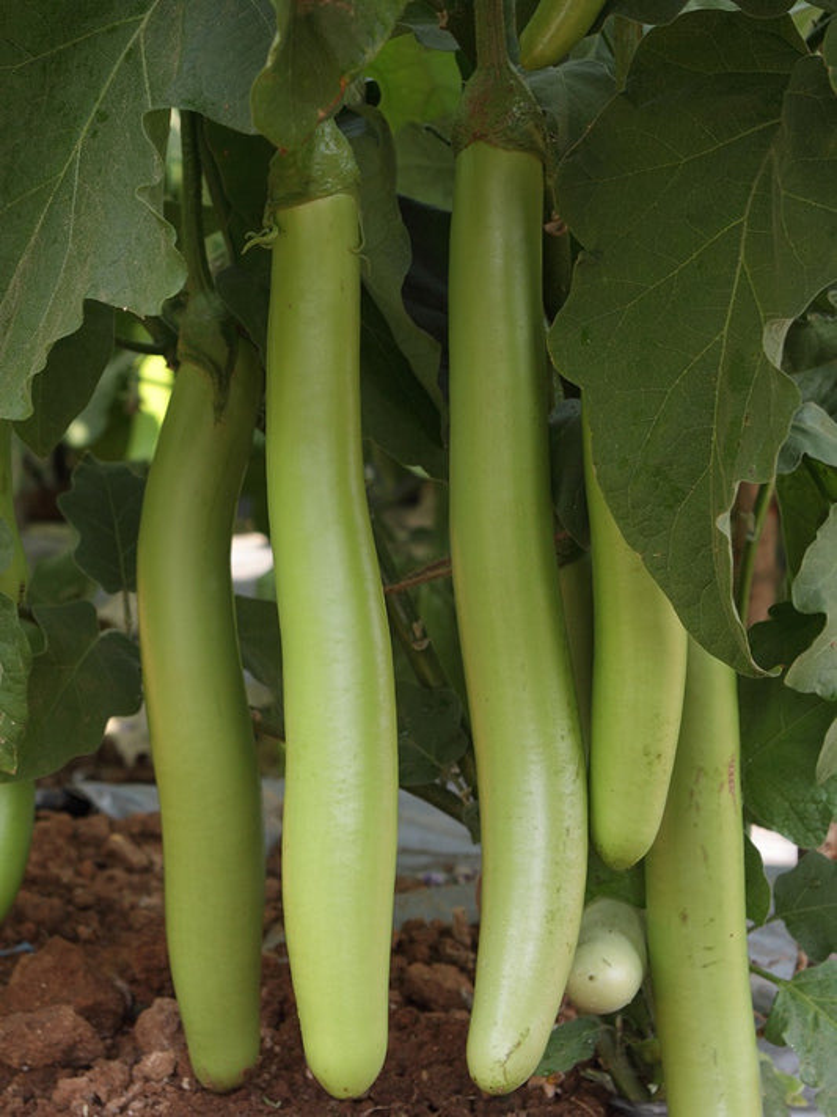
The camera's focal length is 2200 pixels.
Point (646, 582): less than 100 centimeters from camera?
[a] Yes
[b] No
Answer: a
Nearer to camera: the long green eggplant located at (328, 641), or the plant stem located at (423, 663)?
[a] the plant stem
[b] the long green eggplant
Answer: b
Say the depth of the green leaf located at (390, 250).
[a] 49.5 centimeters
[b] 86.8 centimeters
Answer: b
Need depth of point (13, 117) from the camera.
[a] 164.8 centimeters
[b] 79.6 centimeters
Answer: b
what is distance of point (294, 597) to the camera
[a] 142.3 centimeters
[b] 260.4 centimeters
[c] 77.7 centimeters
Answer: c
If you measured straight from the plant stem located at (423, 663) to the green leaf located at (390, 250) with a ruler, what would you get?
[a] 24.1 centimeters
[b] 48.8 centimeters
Answer: a
Tell me the distance from the viewpoint to point (635, 756).
[a] 78.0 centimeters
[b] 45.2 centimeters
Answer: a
